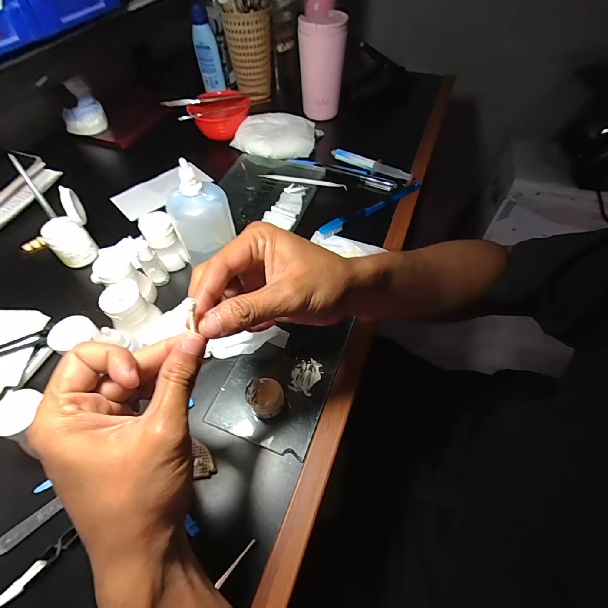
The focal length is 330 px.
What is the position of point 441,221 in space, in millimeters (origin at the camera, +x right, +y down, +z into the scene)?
(547, -328, 1321)

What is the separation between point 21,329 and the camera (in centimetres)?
34.9

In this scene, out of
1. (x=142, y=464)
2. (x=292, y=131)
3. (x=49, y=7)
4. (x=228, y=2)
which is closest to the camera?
(x=142, y=464)

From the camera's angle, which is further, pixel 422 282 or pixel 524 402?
pixel 524 402

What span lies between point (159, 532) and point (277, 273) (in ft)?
0.53

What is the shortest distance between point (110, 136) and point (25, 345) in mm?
470

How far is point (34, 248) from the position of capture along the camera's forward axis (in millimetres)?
452

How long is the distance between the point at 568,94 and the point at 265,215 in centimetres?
94.6

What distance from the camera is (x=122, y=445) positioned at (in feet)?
0.57

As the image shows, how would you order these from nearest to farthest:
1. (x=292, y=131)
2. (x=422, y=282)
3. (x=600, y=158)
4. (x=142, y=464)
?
(x=142, y=464), (x=422, y=282), (x=292, y=131), (x=600, y=158)

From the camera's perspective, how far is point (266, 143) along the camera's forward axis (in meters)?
0.54

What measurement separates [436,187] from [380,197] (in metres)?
0.80

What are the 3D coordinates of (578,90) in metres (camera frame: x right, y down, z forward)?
(0.702, -0.548, 0.850)

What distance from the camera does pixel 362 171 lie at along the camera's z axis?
53.4cm

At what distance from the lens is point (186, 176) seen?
0.31m

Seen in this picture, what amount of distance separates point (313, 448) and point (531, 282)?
0.832 feet

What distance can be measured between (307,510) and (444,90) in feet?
3.11

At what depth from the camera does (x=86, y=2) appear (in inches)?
16.67

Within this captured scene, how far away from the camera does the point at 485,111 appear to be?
92.7cm

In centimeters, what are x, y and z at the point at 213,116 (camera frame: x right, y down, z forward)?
(-15.6, -32.3, 57.2)

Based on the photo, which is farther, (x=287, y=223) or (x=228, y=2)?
(x=228, y=2)

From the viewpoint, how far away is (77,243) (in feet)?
1.36

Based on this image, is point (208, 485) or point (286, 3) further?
point (286, 3)
